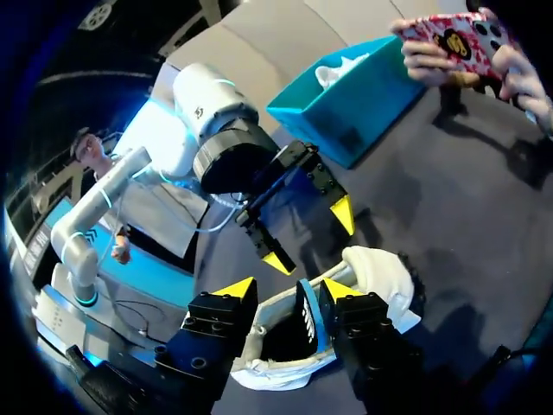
Along the camera's viewing axis, the surface at [167, 258] is 2.25 m out.
Taking depth into account, the surface at [184, 245] and the surface at [345, 311] are 1.02 m apart.
In camera coordinates, the surface at [345, 311] has a depth of 0.07 m.
Comparing the surface at [184, 245] and the surface at [363, 314], the smaller distance from the camera belongs to the surface at [363, 314].
Taking the surface at [243, 236] as the reference, the surface at [163, 262] is farther away by 1.73 m.
From the viewpoint of this photo, the surface at [286, 258] is 0.23 m away.
